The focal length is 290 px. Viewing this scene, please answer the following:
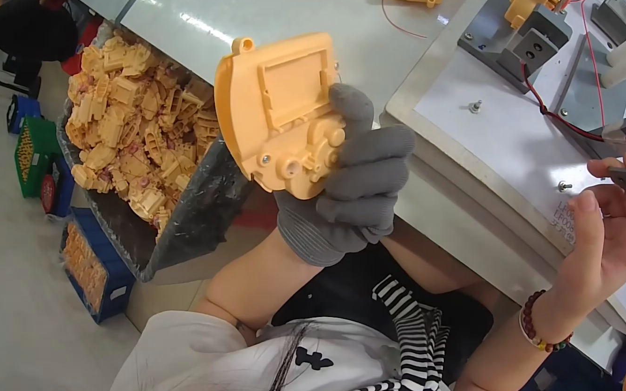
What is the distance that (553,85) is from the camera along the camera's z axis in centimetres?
16.4

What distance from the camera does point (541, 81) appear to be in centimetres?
16.8

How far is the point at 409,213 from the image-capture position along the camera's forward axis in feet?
0.837

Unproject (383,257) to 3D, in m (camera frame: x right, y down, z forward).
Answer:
(0.096, 0.086, 0.383)

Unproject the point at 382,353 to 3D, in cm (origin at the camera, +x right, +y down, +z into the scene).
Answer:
(7.2, 17.4, 27.6)

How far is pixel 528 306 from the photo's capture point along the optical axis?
196 millimetres

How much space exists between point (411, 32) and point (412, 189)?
0.552ft

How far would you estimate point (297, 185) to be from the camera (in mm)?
173

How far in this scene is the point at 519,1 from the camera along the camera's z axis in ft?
0.392

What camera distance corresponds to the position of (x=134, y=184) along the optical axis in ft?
1.654

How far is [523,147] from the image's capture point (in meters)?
0.173

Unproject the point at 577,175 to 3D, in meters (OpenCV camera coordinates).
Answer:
(0.213, -0.016, 0.160)

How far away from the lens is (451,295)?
0.409 m
